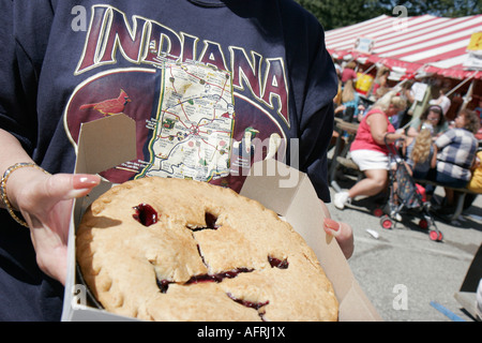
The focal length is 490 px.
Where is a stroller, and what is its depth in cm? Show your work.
Pixel: (407, 196)
Endpoints: (387, 144), (433, 240)
Size in pixels = √((433 - 387)² + (240 - 144)²) = 106 px
Real size ≈ 100.0 cm
Distance = focal length × real size / size in pixels = 490 × 100.0 / 106 = 462.3 cm
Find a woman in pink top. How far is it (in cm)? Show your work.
Pixel: (373, 149)
Endpoints: (343, 208), (392, 93)
Size in pixels = √((392 - 343)² + (208 - 93)²) = 125 px
Real size ≈ 122.4 cm
Distance = focal length × real size / size in pixels = 490 × 122.4 / 125 = 479.8 cm
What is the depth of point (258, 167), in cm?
116.5
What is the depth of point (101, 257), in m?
0.910
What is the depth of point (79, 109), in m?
1.053
